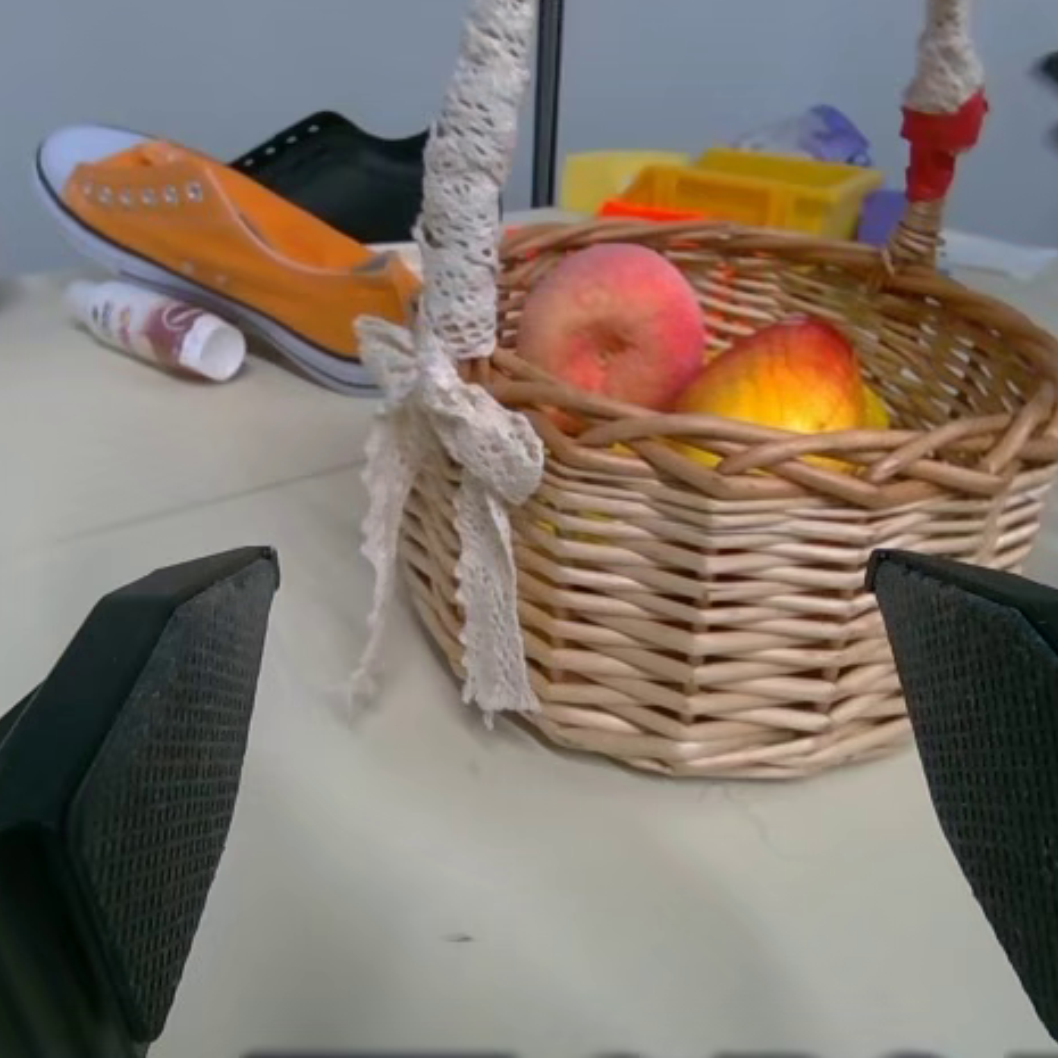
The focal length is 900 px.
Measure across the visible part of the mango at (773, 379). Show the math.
Real span ≈ 5.1 cm
Endpoints: (686, 387), (861, 371)
Span in the image = √((861 - 686)² + (387 - 371)²) = 176 px
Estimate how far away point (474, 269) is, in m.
0.207
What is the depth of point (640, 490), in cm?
20.1
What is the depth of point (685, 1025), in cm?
17.8
